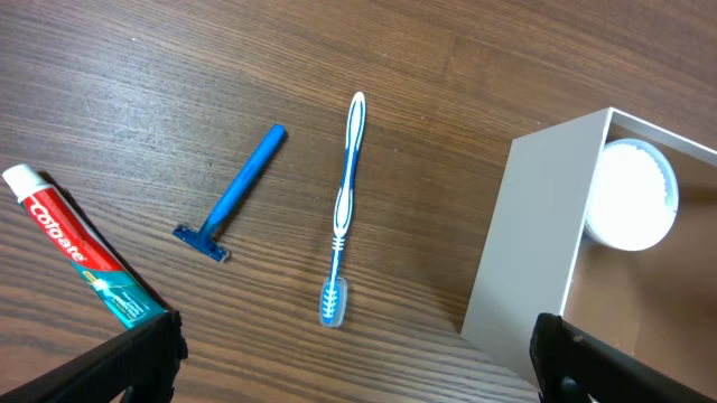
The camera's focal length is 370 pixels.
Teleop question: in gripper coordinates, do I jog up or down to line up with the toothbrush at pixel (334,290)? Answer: For pointing at the toothbrush at pixel (334,290), the required vertical shift in the gripper's frame is down.
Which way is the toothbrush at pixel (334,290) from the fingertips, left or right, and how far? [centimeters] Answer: Roughly 1.8cm to the left for the toothbrush at pixel (334,290).
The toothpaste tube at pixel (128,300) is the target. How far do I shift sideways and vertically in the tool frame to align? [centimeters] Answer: The sideways and vertical offset from the gripper's axis to the toothpaste tube at pixel (128,300) is 16.1cm to the left and 10.1cm down.
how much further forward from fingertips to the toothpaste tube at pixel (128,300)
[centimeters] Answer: The toothpaste tube at pixel (128,300): 12.5cm.
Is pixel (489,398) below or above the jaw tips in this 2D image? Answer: In the 2D image, pixel (489,398) is below the jaw tips.
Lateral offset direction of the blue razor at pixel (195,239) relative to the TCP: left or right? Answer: Left, I think.
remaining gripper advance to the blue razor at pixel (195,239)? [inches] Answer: Something like 6.1in.
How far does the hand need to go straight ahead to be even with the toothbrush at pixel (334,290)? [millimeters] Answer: Roughly 146mm ahead of the tips.
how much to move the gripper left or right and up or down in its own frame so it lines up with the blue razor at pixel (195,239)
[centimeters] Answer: The alignment correction needed for the blue razor at pixel (195,239) in the gripper frame is 11.8cm to the left and 6.8cm down.
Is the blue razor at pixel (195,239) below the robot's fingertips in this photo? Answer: No.
